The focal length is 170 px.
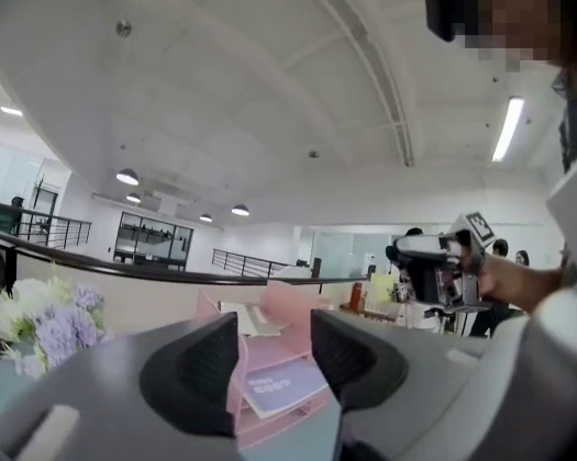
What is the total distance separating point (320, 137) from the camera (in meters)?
3.174

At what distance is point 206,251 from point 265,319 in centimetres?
656.6

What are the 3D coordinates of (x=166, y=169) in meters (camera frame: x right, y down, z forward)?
(-3.630, -1.877, 4.044)

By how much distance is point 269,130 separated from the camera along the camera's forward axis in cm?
305.0

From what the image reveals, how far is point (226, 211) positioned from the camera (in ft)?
21.254

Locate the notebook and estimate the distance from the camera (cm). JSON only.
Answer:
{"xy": [284, 383], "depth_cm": 25.7}

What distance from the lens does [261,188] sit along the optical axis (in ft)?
17.704

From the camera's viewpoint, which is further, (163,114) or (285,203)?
(285,203)

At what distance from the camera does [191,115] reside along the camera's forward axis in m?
2.529

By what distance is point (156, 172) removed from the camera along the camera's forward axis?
412.4 centimetres

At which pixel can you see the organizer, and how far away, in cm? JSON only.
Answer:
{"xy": [284, 311], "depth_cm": 47.4}

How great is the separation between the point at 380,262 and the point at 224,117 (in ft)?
17.391

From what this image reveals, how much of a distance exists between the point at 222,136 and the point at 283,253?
363.9cm

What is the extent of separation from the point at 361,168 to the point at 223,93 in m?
3.404

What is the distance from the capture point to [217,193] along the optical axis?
5.720 m

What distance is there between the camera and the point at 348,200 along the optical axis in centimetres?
397.3

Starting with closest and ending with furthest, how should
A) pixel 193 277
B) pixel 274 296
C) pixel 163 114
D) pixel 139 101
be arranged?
pixel 274 296
pixel 193 277
pixel 139 101
pixel 163 114

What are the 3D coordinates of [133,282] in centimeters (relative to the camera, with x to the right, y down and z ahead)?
(-54.9, 18.9, 43.0)

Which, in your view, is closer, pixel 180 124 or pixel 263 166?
pixel 180 124
